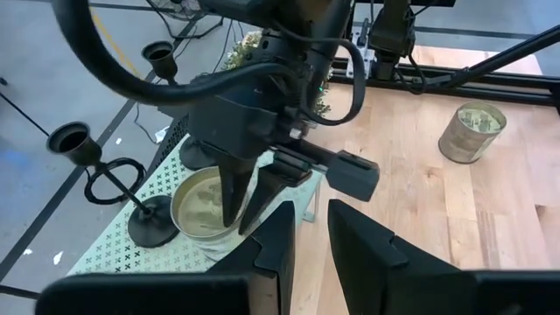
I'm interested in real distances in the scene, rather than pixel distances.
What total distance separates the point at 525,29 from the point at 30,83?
3713mm

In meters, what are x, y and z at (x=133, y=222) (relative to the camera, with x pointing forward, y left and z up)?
(0.343, 0.181, -0.076)

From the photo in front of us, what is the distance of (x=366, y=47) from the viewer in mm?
715

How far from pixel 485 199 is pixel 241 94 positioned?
1.652ft

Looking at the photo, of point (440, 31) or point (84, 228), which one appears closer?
point (84, 228)

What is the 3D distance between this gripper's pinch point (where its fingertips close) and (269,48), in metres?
0.130

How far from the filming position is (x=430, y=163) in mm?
541

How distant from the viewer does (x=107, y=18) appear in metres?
2.541

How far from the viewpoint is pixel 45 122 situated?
182.6 cm

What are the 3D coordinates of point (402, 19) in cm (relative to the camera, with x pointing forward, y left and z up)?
(52.7, -22.6, 26.4)

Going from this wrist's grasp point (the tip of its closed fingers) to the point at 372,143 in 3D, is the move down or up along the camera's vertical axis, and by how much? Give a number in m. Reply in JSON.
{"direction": "up", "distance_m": 0.052}

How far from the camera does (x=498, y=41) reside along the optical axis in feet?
6.765

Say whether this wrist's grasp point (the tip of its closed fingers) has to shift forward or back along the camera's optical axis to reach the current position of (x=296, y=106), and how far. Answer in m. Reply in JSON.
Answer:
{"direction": "forward", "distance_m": 0.092}

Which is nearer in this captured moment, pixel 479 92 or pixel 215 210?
pixel 215 210

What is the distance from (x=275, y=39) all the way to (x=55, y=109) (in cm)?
229.8

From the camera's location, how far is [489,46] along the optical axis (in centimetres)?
202.6

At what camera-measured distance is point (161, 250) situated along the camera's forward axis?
0.333m

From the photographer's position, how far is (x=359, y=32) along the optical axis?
75.5 cm

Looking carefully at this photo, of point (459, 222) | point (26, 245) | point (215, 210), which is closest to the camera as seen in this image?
point (215, 210)

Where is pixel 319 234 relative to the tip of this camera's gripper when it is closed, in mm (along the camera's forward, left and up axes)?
(362, -52, -105)

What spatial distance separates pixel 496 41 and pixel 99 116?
2.844 metres

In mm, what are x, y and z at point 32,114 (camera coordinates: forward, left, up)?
(1874, 1669, 309)

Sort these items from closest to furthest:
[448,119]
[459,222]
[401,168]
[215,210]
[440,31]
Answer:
[215,210]
[459,222]
[401,168]
[448,119]
[440,31]

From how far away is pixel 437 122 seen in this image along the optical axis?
599 mm

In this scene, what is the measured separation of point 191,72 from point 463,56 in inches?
70.79

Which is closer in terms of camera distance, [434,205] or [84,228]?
[434,205]

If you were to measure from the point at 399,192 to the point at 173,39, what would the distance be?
7.670 feet
